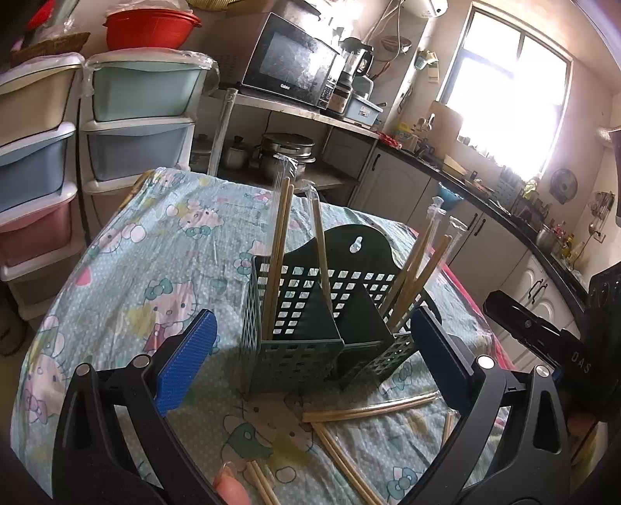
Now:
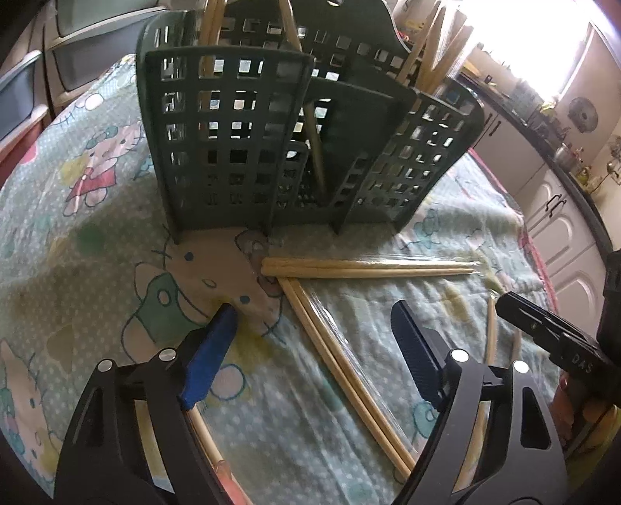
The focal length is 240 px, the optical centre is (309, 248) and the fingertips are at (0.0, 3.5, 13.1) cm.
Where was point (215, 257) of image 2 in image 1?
[273, 411]
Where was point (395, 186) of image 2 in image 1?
[380, 366]
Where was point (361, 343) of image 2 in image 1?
[356, 452]
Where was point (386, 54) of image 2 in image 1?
[383, 275]
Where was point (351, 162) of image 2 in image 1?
[355, 363]
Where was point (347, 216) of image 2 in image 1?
[350, 383]
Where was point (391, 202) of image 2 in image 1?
[377, 370]
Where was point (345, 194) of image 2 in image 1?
[350, 375]
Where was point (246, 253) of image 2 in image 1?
[291, 409]
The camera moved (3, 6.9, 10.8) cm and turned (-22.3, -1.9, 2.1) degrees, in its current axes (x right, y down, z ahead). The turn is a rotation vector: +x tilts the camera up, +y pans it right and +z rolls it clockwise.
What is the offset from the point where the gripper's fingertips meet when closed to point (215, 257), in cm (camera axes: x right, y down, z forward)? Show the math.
Same point in image 1: (273, 411)
Lens distortion: significant, but it mostly cancels in the depth
Without the rotation = (273, 411) rotated by (22.3, 1.9, -2.1) degrees = (290, 299)
Shift in x = 290 - 215 = 75 px
Pixels from centre = 290 - 309 = -19 px
Depth = (focal length * move right - pixels from centre * move ahead) / shift = (240 * 3 - (-19) * 10.8) / 75 = (720 - (-205.2)) / 75 = 925.2 / 75 = 12.3 cm
Right of the camera ≈ -5.1 cm
Down from the camera ≈ 0.5 cm
Offset = (right, down, depth) - fingertips = (-5.1, 0.5, 12.3) - (0.0, 3.5, 13.1) = (-5.1, -3.0, -0.8) cm
Would closing now pinch that exact spot? no
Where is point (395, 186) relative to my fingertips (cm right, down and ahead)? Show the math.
Same point in image 1: (380, 366)
Lens distortion: too large to triangulate
Depth ≈ 14.5 cm
Right of the camera ≈ 5.6 cm
Down from the camera ≈ -4.0 cm
Offset = (right, down, depth) - fingertips = (5.6, -4.0, 14.5) - (0.0, 3.5, 13.1) = (5.6, -7.5, 1.4) cm
Would closing now pinch that exact spot? no
